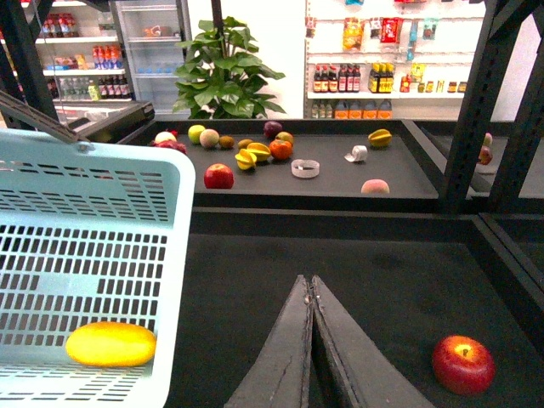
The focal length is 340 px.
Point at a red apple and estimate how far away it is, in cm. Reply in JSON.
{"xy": [462, 363], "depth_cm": 49.2}
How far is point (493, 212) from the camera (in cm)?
85.3
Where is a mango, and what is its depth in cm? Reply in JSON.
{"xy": [110, 345], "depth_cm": 43.1}
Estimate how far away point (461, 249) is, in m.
0.793
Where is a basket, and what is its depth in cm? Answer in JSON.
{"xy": [93, 256], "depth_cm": 52.7}
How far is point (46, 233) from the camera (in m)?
0.539
